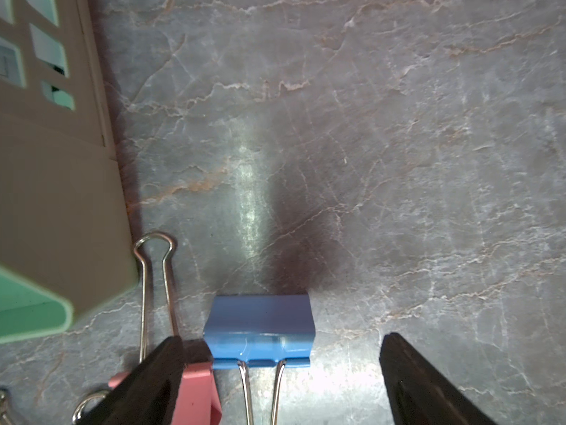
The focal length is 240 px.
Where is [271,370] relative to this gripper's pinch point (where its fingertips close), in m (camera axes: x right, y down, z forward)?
(-0.006, 0.031, 0.035)

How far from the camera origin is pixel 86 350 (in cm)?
12.8

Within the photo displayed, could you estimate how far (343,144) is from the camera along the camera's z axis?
12.8 cm

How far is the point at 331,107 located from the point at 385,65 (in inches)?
1.42

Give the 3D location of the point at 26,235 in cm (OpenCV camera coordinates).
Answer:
(-7.9, 0.7, 7.3)

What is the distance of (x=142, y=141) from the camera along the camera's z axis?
12.5cm

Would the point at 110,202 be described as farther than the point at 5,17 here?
Yes

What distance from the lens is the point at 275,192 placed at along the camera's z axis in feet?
0.419

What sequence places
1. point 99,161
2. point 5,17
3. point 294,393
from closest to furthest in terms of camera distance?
point 5,17 < point 99,161 < point 294,393

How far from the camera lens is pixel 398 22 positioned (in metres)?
0.126

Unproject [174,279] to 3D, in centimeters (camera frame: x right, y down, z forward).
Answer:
(-5.8, 3.3, 12.8)

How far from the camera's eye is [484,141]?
5.11 inches

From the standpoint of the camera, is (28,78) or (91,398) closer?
(28,78)

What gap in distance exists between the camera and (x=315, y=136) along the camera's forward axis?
0.417 ft

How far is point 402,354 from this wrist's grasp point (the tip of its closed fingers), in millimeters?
43

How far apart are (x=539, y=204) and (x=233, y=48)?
18.5cm

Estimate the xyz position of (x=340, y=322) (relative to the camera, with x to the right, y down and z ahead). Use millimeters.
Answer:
(31, 56, 131)

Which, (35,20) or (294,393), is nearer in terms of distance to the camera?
(35,20)

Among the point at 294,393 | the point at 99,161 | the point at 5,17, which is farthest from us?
the point at 294,393

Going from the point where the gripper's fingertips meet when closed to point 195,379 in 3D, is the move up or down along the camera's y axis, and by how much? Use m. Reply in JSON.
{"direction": "down", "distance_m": 0.027}

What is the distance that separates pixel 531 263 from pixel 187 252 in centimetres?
19.0

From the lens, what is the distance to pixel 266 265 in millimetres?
129

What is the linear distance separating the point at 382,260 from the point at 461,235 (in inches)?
1.80

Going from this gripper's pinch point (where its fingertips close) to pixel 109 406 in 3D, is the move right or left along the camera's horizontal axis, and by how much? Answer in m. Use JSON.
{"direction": "left", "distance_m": 0.045}

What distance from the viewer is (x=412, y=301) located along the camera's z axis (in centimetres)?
13.2

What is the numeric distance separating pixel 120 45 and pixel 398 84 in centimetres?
14.8
